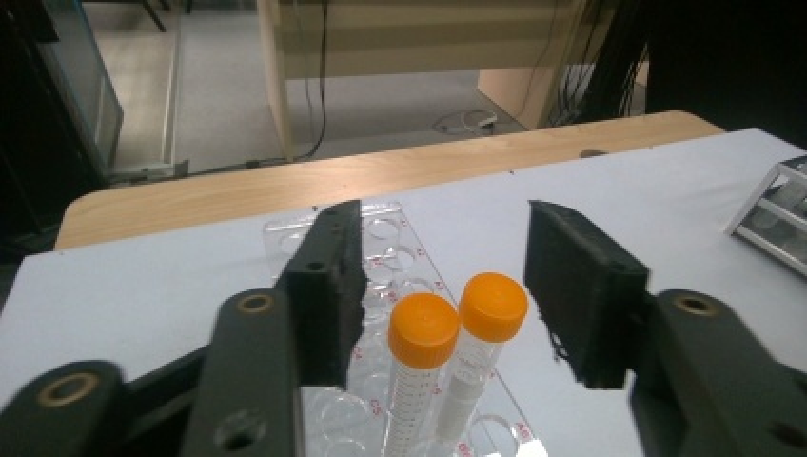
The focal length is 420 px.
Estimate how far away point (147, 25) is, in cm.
283.9
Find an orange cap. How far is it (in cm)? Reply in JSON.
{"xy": [425, 318], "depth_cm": 12.1}
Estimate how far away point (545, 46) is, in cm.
163.5
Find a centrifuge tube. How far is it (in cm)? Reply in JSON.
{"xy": [493, 298], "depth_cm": 13.1}
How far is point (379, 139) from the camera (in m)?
1.831
